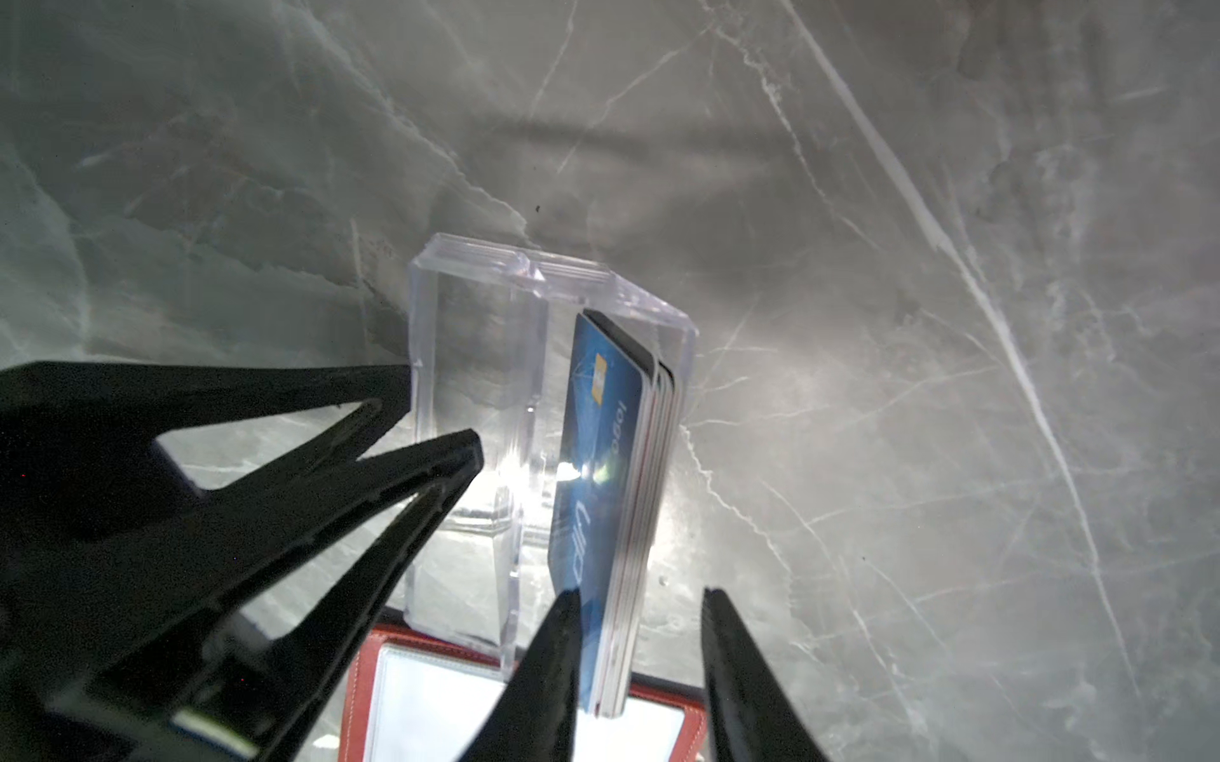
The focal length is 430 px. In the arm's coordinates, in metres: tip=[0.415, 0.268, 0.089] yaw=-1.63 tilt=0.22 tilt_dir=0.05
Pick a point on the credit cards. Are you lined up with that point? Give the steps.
Credit cards: at (614, 475)
Where the gripper would land: (631, 596)
Error right in the image ≈ -0.005 m
Error up in the image ≈ 0.026 m
Image right, in the arm's axes = (cos(yaw), sin(yaw)) = (cos(-1.63), sin(-1.63)) = (-0.059, -0.998)
Image up, in the arm's axes = (-sin(yaw), cos(yaw)) = (0.998, -0.059)
Move = error right × image right + error up × image up = -0.005 × (-0.059, -0.998) + 0.026 × (0.998, -0.059) = (0.026, 0.003) m
Target = tip + move = (0.415, 0.268) + (0.026, 0.003) = (0.441, 0.271) m
Length of the move = √(0.026² + 0.003²) = 0.026 m
Lined up (within 0.02 m)? 0.026 ≥ 0.02, so no
